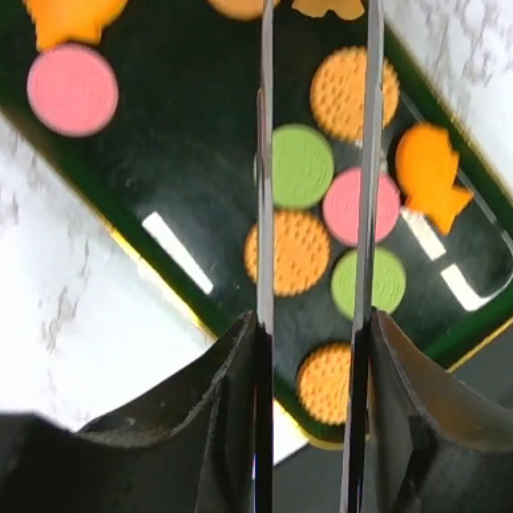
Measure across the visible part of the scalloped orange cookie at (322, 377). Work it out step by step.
Physical size: about 4.7 cm
Edge pixels: (320, 421), (325, 345)
Size in the image = sqrt((325 - 320)^2 + (421 - 345)^2) = 76 px
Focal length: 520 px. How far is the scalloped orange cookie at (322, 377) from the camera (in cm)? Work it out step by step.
Depth = focal length * physical size / size in the image = 520 * 4.7 / 76 = 32.2 cm
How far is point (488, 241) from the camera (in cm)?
31.9
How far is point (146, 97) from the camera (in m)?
0.280
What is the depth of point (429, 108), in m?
0.289
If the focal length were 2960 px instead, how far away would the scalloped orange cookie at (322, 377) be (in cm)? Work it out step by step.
Depth = focal length * physical size / size in the image = 2960 * 4.7 / 76 = 183.1 cm
